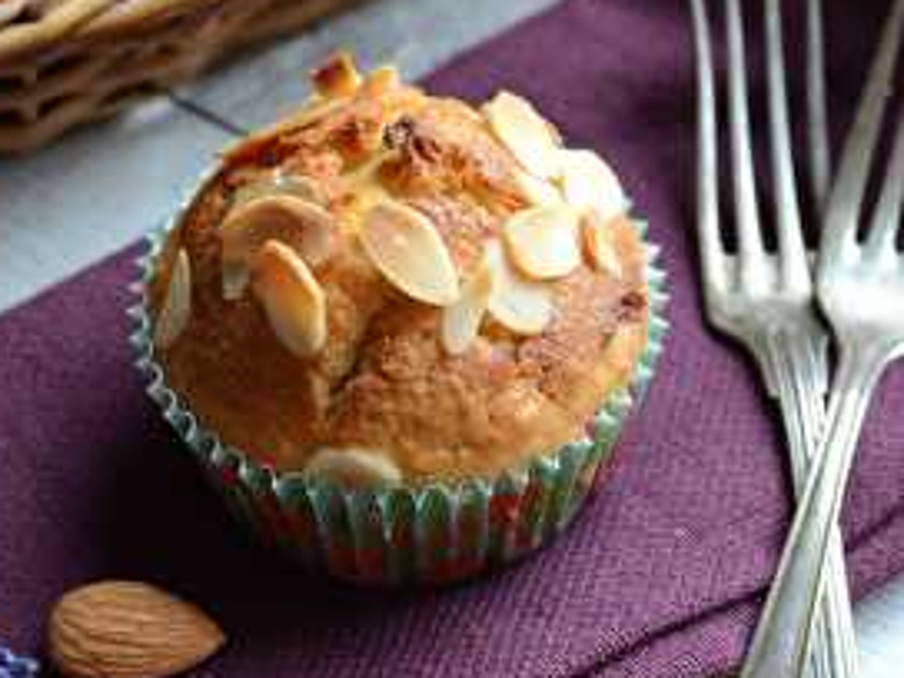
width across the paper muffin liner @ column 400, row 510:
58 millimeters
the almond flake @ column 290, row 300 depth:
482 millimeters
